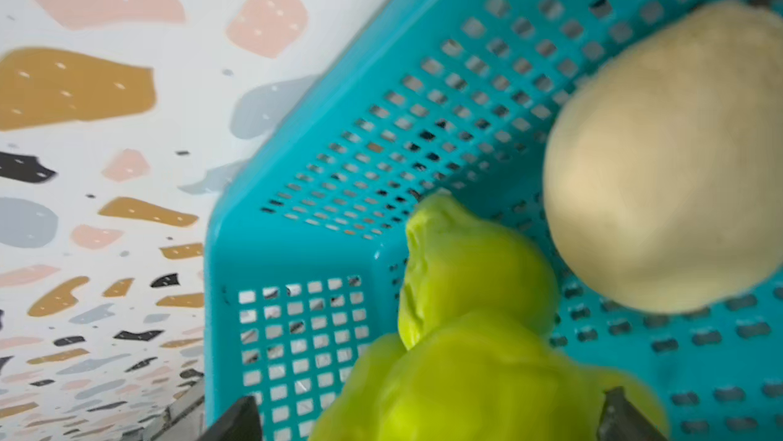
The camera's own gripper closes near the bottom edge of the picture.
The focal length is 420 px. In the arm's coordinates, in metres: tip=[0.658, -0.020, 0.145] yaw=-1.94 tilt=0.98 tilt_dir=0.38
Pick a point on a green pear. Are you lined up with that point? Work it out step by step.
Green pear: pixel (477, 428)
Spot straight below the gripper: (536, 382)
Gap right in the picture ~ -0.011 m
Gap up in the picture ~ -0.012 m
Picture right, in the arm's axes = (cos(yaw), sin(yaw)) = (cos(-1.94), sin(-1.94)) = (-0.361, -0.933)
Picture up, in the arm's axes = (-sin(yaw), cos(yaw)) = (0.933, -0.361)
Move = gap right * picture right + gap up * picture up = -0.011 * (-0.361, -0.933) + (-0.012) * (0.933, -0.361) = (-0.007, 0.015) m
New position = tip + move = (0.658, -0.020) + (-0.007, 0.015) = (0.651, -0.005) m
Distance to move = sqrt((-0.007)**2 + 0.015**2) = 0.017 m
Lined up (within 0.02 m)? 0.017 < 0.02, so yes
